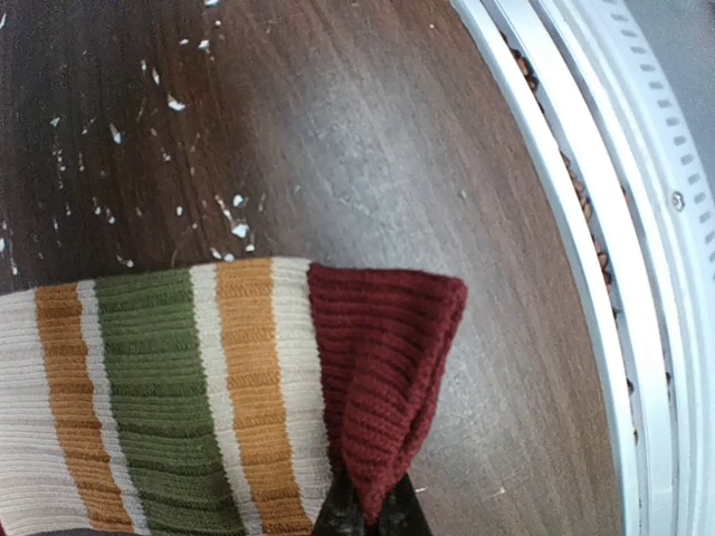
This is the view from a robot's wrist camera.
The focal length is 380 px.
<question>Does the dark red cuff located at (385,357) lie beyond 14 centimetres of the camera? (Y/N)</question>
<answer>N</answer>
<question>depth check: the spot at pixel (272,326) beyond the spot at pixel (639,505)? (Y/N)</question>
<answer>N</answer>
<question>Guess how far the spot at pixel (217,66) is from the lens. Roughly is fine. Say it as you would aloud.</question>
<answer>ten centimetres</answer>
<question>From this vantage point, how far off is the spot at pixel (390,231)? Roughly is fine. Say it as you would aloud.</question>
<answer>eleven centimetres</answer>
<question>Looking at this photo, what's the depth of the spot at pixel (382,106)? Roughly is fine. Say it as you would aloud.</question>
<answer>eleven centimetres</answer>
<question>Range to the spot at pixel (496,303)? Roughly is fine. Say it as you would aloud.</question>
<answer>twelve centimetres</answer>
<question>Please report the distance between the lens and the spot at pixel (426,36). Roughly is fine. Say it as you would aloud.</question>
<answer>twelve centimetres</answer>
